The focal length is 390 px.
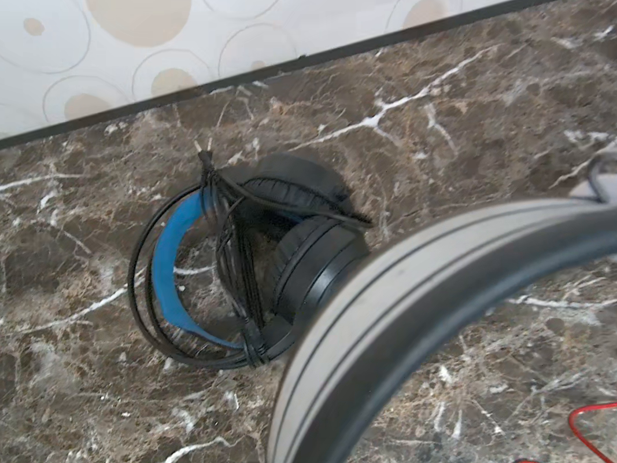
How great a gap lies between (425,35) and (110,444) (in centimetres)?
55.3

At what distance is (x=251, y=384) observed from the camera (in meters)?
0.35

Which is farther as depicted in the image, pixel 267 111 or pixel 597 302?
pixel 267 111

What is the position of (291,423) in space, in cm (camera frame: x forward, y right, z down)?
(7.5, -0.4, 3.6)

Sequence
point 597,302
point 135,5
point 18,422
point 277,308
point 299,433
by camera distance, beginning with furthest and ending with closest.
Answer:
point 135,5, point 597,302, point 18,422, point 277,308, point 299,433

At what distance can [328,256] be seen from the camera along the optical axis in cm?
29.4

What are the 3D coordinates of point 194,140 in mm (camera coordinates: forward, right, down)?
(453, -135, -97)

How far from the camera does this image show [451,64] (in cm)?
49.5

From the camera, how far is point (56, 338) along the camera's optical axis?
361 mm

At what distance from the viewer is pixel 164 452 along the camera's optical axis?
32.4 centimetres

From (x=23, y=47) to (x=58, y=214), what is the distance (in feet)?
0.54

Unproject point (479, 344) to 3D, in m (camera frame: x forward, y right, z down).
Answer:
(0.367, 0.156, 0.099)

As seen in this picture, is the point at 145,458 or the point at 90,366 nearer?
the point at 145,458

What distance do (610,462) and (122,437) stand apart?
42.0 cm

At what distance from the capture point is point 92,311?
372 millimetres

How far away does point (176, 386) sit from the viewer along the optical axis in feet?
1.14

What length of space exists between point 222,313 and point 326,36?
1.162 ft

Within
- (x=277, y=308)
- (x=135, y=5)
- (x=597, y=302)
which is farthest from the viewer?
(x=135, y=5)

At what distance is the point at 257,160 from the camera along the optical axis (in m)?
0.44

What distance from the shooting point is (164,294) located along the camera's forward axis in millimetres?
339

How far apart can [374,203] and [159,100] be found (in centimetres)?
29.4

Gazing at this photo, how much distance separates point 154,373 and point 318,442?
0.34 m
